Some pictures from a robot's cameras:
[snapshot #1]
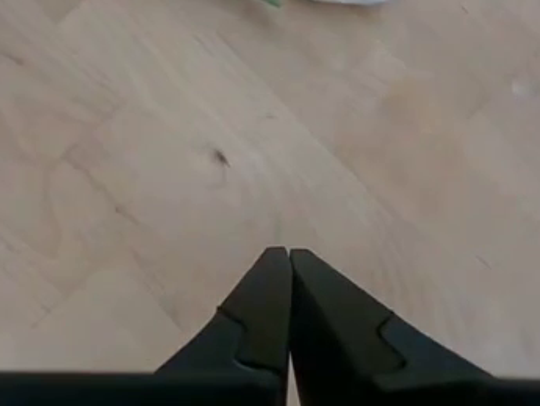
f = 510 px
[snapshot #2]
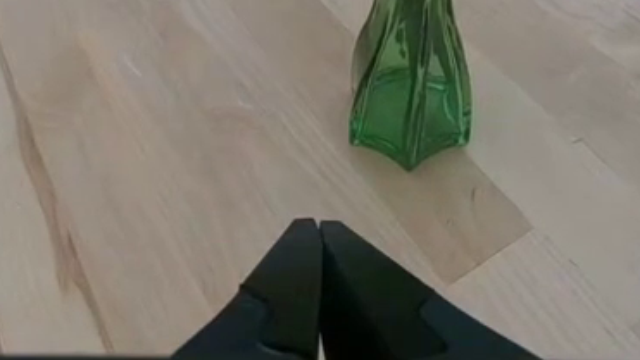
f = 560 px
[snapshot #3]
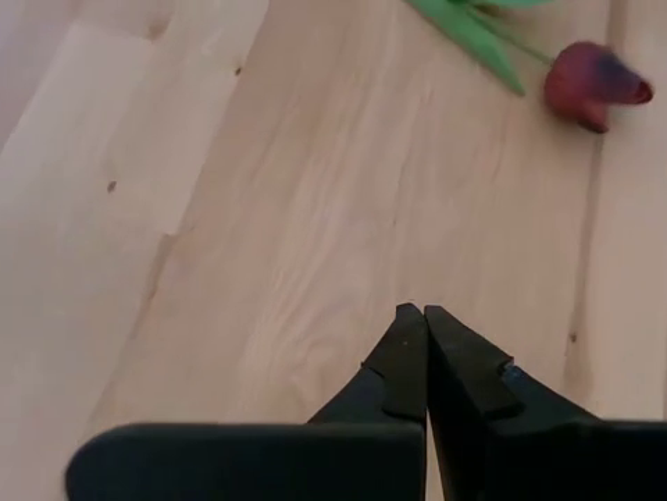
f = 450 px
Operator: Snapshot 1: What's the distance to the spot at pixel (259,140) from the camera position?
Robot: I'd estimate 20.8 cm.
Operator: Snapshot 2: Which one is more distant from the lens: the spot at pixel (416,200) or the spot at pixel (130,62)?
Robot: It would be the spot at pixel (130,62).
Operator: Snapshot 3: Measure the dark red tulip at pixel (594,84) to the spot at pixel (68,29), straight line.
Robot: The distance is about 26.9 cm.
